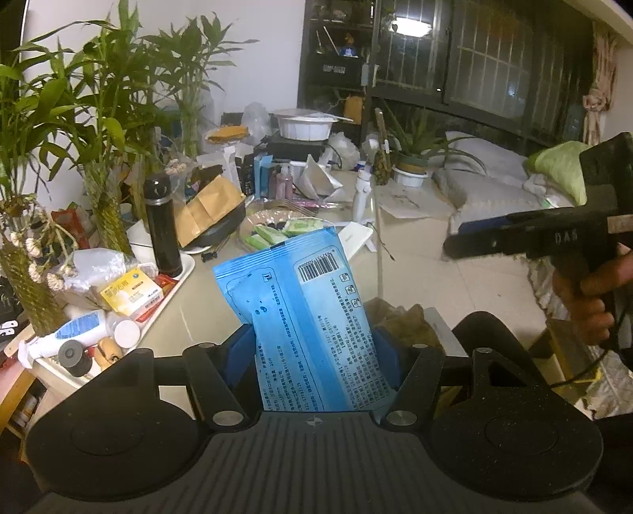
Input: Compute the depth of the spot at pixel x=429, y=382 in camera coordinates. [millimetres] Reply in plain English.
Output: The spot at pixel x=429, y=382 has a depth from the camera of 74 mm.
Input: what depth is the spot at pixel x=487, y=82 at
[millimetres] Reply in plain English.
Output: From the lens, the spot at pixel x=487, y=82 is about 1797 mm away.
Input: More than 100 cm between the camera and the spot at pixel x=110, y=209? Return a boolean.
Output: False
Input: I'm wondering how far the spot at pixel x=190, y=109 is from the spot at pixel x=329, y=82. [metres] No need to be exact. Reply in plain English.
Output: Straight-line distance, the spot at pixel x=329, y=82 to the spot at pixel x=190, y=109: 0.86 m.
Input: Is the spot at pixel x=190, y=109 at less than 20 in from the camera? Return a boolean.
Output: False
